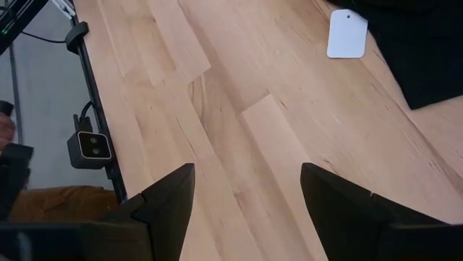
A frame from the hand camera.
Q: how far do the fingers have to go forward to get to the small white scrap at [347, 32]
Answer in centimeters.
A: About 16.9 cm
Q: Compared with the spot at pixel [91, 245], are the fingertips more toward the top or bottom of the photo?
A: Top
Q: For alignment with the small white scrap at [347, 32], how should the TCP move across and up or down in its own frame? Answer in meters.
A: 0.112 m to the right; 0.067 m up
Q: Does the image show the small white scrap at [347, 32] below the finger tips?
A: No
